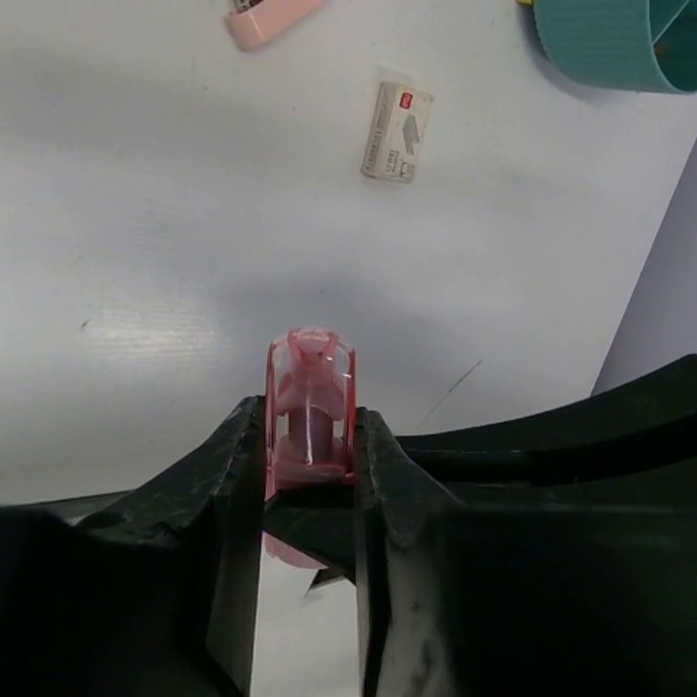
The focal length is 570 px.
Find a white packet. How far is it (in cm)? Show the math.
Location: (397, 128)
Endpoints: (385, 179), (407, 86)
Span in the image = √((407 - 385)² + (179 - 86)²) = 96 px
Actual span ≈ 5.4 cm
Depth = focal length · actual span / span in the image = 570 · 5.4 / 96 = 32.1 cm
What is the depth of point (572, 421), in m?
0.154
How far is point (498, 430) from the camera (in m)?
0.159
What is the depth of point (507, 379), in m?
0.538
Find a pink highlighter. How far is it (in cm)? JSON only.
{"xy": [307, 384], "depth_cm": 13.1}
